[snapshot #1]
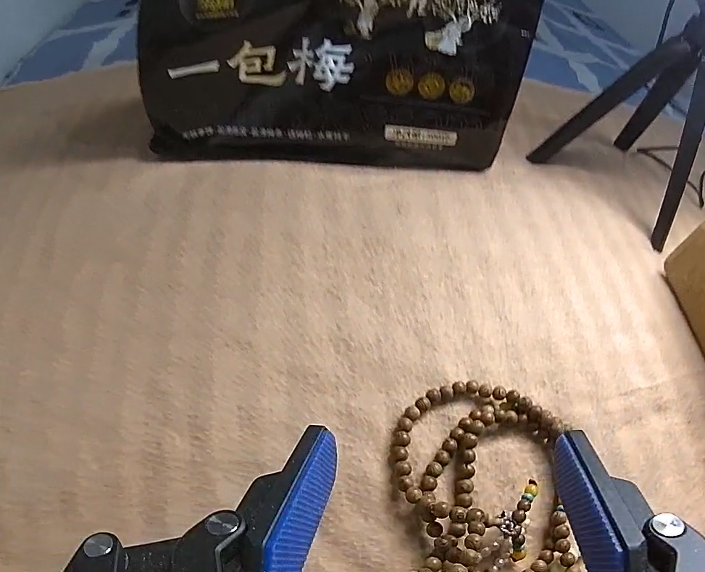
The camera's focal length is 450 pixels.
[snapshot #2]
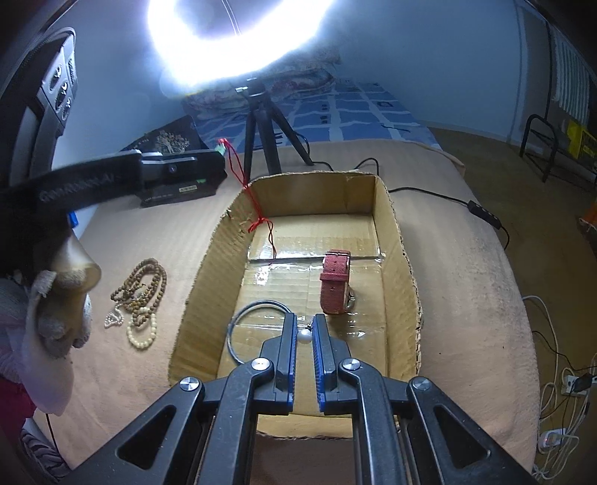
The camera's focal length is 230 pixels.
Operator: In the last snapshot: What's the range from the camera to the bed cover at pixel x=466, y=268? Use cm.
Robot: In camera coordinates, the bed cover at pixel x=466, y=268 has a depth of 21.7 centimetres.
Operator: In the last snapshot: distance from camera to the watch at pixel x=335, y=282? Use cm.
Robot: The camera's distance to the watch at pixel x=335, y=282 comes out to 17.5 centimetres.
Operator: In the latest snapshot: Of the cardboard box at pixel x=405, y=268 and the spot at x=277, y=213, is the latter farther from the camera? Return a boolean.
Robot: true
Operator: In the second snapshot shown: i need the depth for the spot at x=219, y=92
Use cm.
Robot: The camera is separated from the spot at x=219, y=92 by 82.4 centimetres.
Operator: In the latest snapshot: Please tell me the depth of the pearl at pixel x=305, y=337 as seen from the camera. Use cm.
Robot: The pearl at pixel x=305, y=337 lies at roughly 20.0 centimetres from the camera.
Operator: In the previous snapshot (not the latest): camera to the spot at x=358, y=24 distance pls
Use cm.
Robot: By my estimate, the spot at x=358, y=24 is 22.8 centimetres from the camera.
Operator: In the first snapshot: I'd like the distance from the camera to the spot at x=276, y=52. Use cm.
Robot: The depth of the spot at x=276, y=52 is 23.6 centimetres.
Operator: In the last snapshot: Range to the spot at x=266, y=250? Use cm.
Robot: In camera coordinates, the spot at x=266, y=250 has a depth of 27.5 centimetres.
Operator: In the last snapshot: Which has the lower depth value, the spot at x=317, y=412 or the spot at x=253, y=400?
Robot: Comparing the spot at x=317, y=412 with the spot at x=253, y=400, the nearer to the camera is the spot at x=253, y=400.
